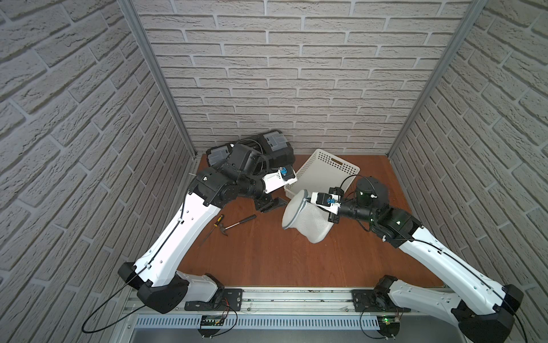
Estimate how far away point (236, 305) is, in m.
0.743
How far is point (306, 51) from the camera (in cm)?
83.2
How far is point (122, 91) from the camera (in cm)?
70.4
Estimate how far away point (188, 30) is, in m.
0.777
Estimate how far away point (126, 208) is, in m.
0.733
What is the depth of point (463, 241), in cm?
76.8
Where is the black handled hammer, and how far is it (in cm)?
(222, 228), 92.5 cm
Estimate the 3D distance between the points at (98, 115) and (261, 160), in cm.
58.9
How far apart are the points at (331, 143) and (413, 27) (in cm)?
61.6
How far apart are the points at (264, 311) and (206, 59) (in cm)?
100.7
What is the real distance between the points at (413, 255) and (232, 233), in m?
0.697
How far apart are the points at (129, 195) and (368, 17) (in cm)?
107.1
